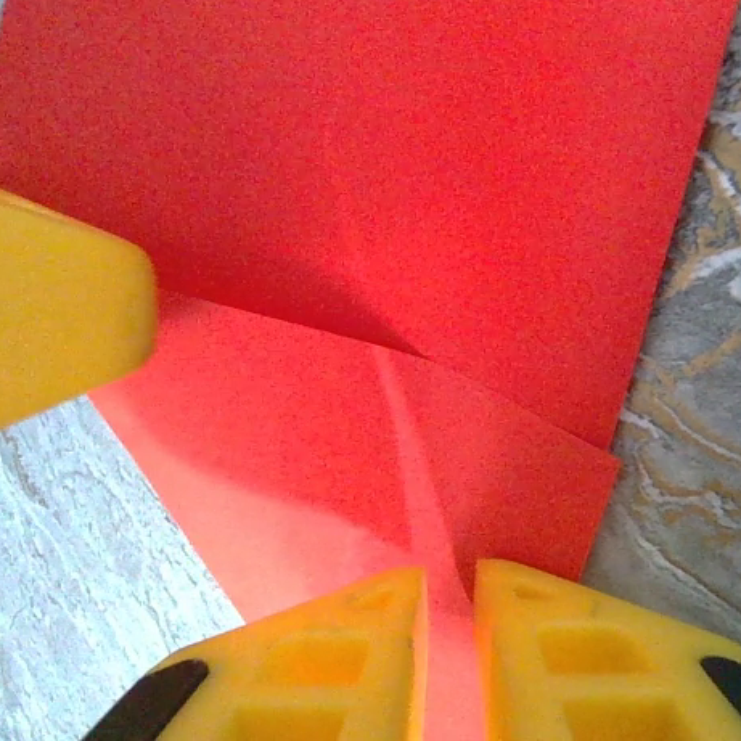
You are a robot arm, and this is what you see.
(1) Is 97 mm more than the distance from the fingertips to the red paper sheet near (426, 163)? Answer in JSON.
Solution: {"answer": true}
